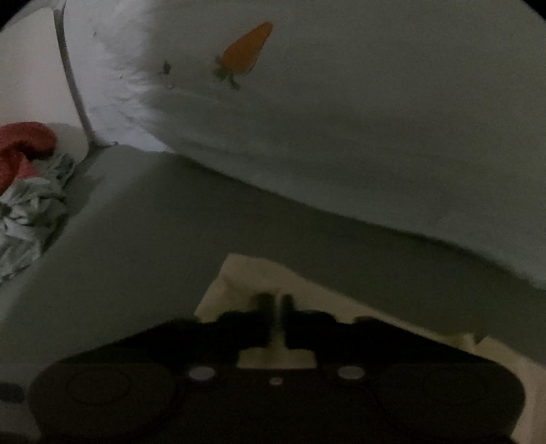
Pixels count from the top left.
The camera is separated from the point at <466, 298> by 14.0 cm.
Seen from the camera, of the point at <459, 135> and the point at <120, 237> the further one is the point at <120, 237>.
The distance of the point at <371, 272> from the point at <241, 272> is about 9.0 cm.
